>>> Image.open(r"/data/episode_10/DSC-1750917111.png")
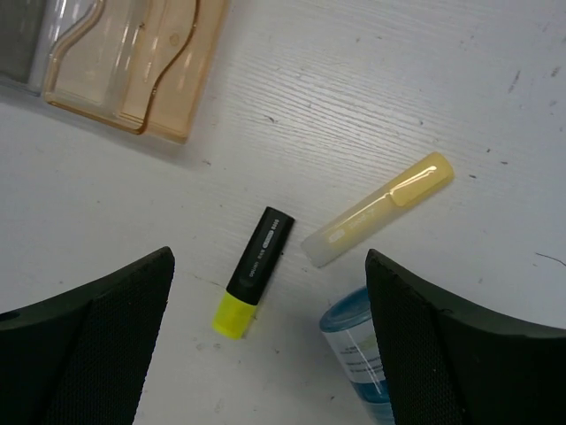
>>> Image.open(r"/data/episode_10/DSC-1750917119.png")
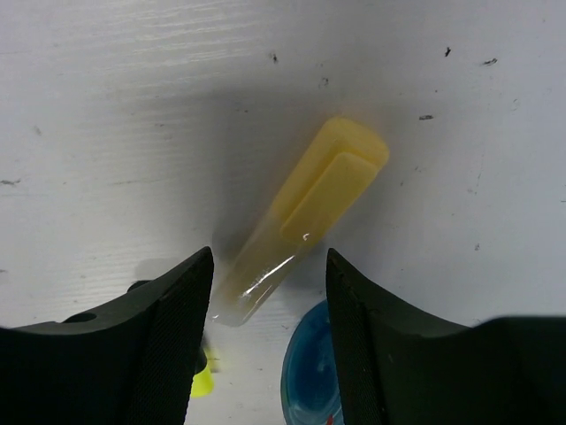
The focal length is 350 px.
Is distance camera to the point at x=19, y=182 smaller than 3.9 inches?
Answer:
No
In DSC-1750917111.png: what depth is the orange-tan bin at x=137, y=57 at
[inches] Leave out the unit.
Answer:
11.2
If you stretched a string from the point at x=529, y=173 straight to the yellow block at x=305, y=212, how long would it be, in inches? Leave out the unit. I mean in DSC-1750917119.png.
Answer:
3.3
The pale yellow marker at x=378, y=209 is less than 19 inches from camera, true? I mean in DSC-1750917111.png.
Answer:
Yes
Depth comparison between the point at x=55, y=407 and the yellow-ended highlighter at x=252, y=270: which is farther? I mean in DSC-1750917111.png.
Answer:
yellow-ended highlighter at x=252, y=270
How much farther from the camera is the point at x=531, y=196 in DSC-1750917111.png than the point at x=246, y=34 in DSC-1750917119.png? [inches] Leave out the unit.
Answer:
5.5
